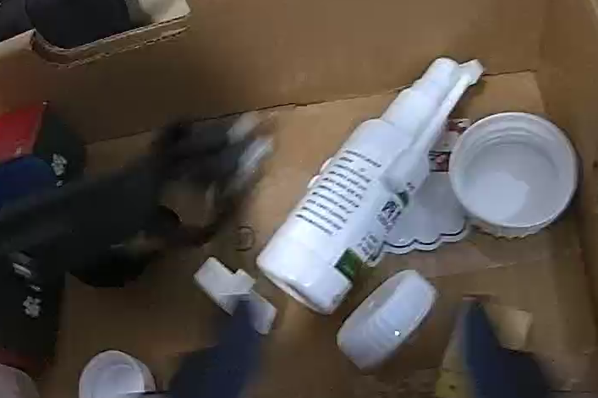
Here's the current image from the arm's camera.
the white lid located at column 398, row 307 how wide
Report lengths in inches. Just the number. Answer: 0.7
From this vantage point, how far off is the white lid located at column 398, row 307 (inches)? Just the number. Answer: 5.6
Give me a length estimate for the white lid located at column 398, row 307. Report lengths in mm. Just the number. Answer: 32
